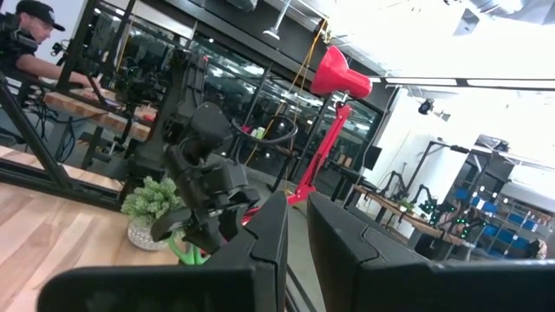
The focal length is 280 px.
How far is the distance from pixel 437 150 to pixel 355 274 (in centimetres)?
492.0

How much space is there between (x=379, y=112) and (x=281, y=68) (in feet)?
6.54

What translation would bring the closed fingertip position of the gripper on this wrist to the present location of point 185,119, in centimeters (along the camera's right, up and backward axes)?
(-16.4, 7.8, -36.7)

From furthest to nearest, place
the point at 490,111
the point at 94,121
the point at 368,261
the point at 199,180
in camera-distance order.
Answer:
the point at 490,111, the point at 94,121, the point at 199,180, the point at 368,261

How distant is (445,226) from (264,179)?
2.89m

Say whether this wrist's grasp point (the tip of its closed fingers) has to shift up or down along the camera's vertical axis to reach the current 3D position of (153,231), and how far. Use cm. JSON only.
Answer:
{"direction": "down", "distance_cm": 8.3}

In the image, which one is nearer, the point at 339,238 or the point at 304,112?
the point at 339,238

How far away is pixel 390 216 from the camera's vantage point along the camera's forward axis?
3627 mm

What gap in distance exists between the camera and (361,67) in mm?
4764

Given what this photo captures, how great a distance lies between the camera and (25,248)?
0.45 m

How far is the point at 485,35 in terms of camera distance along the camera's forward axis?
2902mm

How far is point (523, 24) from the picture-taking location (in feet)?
8.39

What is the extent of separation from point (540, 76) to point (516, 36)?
47.5 centimetres

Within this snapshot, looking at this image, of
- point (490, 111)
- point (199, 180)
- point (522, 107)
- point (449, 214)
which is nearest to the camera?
point (199, 180)

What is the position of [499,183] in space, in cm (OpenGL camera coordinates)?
(375.5, -48.9, -470.1)

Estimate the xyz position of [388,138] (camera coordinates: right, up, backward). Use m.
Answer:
(1.978, 0.285, -5.006)

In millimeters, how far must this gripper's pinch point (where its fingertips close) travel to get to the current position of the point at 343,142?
5105

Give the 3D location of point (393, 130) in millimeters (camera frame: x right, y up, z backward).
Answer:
(2069, 423, -5001)

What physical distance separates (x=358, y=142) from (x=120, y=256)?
4.95 meters

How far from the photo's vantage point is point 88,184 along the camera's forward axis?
682 millimetres

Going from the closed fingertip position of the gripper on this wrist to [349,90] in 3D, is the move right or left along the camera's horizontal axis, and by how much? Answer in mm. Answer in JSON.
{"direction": "right", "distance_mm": 164}

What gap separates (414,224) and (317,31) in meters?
3.33

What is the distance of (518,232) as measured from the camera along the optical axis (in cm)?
452.6

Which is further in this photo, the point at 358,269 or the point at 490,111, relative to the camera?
the point at 490,111

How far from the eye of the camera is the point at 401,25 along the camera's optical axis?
3527 millimetres

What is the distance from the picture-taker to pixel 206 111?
1.388 ft

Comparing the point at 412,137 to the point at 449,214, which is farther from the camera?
the point at 412,137
